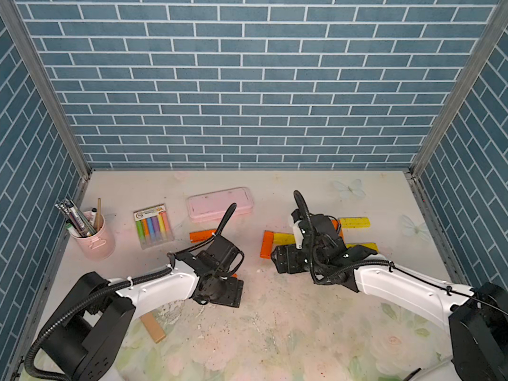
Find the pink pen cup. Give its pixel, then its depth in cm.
(100, 246), 94.2 cm
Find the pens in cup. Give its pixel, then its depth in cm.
(77, 222), 93.2 cm
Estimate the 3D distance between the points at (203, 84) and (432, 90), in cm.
68.0
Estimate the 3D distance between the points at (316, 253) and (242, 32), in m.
0.60
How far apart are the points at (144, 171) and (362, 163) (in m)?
0.79
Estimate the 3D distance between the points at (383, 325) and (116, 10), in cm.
104.1
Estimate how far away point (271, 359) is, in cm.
83.8
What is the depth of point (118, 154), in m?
1.22
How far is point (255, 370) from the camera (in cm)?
82.2
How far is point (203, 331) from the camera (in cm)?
87.9
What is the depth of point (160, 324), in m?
0.89
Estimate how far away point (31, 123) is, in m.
0.96
